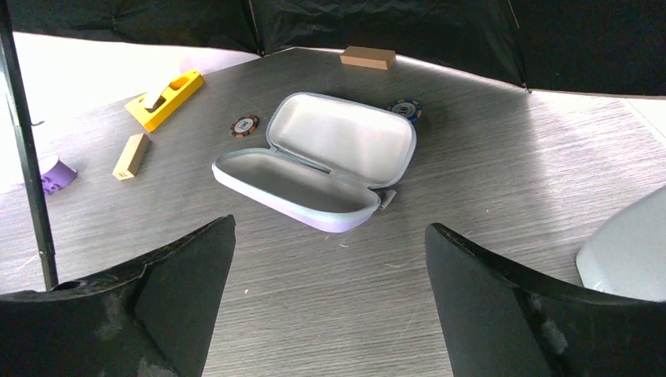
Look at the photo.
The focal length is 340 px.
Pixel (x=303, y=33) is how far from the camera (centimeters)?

50.0 cm.

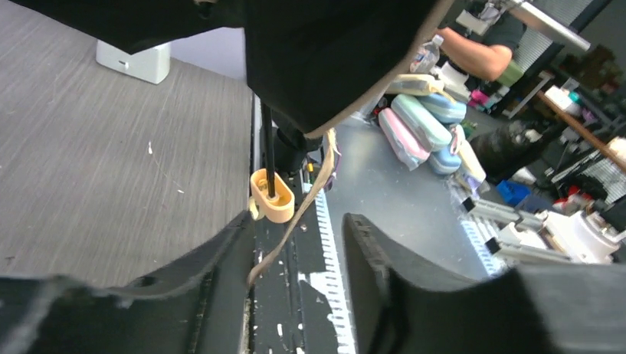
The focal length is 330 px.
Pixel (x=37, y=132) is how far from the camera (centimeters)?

41.5 cm.

